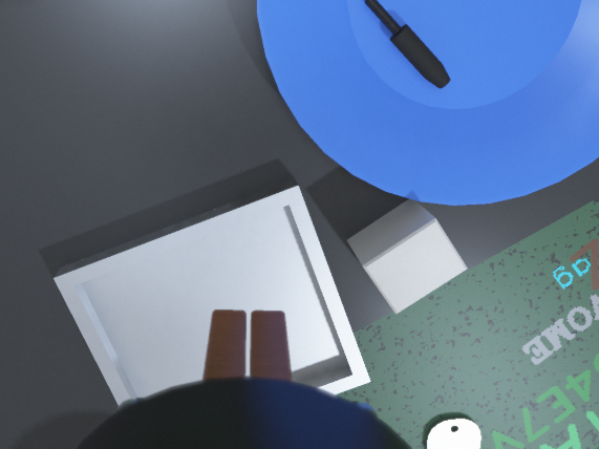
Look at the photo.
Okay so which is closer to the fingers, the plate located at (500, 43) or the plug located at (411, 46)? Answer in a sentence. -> My pick is the plug.
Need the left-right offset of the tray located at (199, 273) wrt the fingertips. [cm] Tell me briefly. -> Best guess: 2.2cm to the left.
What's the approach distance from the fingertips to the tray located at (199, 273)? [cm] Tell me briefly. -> 11.0cm or so.
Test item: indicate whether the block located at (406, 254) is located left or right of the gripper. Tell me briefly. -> From what I can see, right.
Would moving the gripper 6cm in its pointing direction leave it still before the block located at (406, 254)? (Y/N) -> Y
